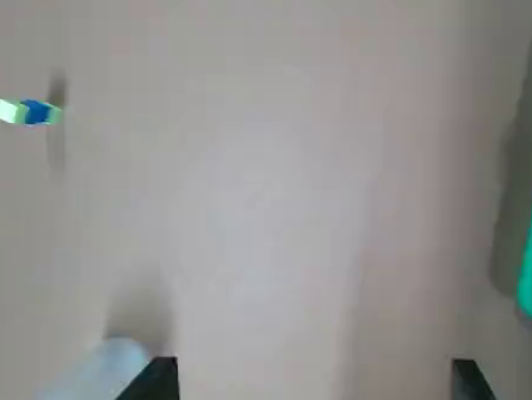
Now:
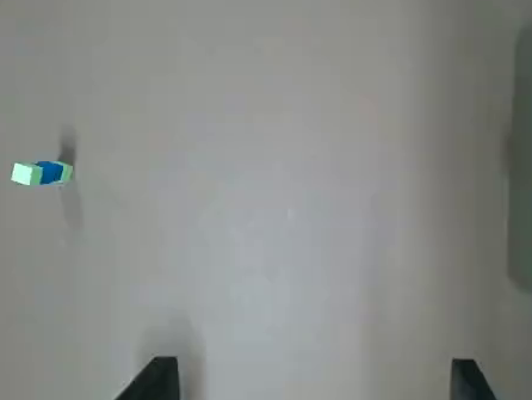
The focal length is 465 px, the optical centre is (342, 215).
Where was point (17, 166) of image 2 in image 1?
[1, 102]
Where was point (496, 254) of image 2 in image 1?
[480, 256]
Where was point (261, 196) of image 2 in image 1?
[250, 166]
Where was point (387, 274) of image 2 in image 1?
[367, 261]
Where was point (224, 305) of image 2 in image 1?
[200, 271]
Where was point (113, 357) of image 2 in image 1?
[83, 309]
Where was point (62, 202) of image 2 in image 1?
[46, 146]
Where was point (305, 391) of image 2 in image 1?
[272, 366]
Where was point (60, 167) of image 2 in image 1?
[47, 109]
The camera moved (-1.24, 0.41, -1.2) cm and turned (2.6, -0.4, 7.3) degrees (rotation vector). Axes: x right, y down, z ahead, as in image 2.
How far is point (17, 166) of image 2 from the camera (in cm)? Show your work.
Match in image 1: (1, 102)
Lens distortion: small
Corrected for the turn = (1, 102) rotated by (-2.6, 0.4, -7.3) degrees = (-2, 168)
Disparity in x = -2 − 17 = -19 px
Pixels from centre = -2 − 342 = -344 px
Depth = (focal length × move right − pixels from centre × move ahead) / disparity = (465 × (-1.24) − (-344) × (-1.2)) / (-19) = (-576.6 − 412.8) / (-19) = -989.4 / (-19) = 52.1 cm
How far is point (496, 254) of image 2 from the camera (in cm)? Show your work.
Match in image 1: (480, 256)
Lens distortion: small
Corrected for the turn = (480, 256) rotated by (-2.6, 0.4, -7.3) degrees = (490, 259)
Disparity in x = 490 − 496 = -6 px, too small to triangulate
Depth by eye ≈ 58.1 cm
